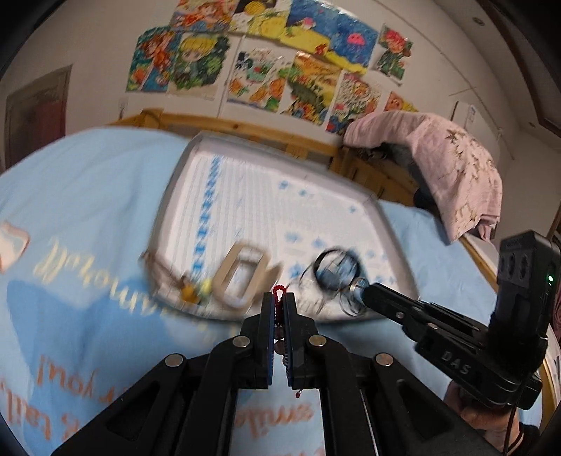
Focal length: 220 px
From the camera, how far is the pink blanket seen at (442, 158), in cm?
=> It's about 48.4 cm away.
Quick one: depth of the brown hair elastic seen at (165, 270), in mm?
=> Close to 166 mm.
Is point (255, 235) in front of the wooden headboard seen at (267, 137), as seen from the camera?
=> yep
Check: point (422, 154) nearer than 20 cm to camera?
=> nope
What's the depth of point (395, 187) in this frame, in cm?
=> It's 77.9 cm away.
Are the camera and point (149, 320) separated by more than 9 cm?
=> yep
